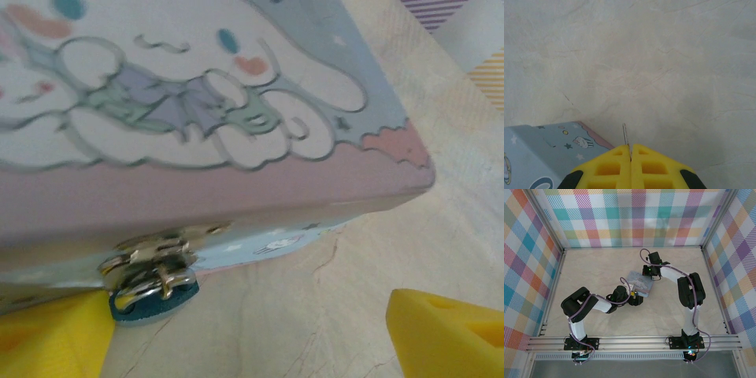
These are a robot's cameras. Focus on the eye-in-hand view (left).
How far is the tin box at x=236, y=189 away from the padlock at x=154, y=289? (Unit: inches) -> 1.6 in
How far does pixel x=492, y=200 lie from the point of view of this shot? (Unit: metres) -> 0.289 m
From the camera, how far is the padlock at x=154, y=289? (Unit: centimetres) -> 7.8 cm
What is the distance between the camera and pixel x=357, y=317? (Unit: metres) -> 0.150 m
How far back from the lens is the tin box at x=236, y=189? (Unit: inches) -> 2.2 in
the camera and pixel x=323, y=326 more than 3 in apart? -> yes
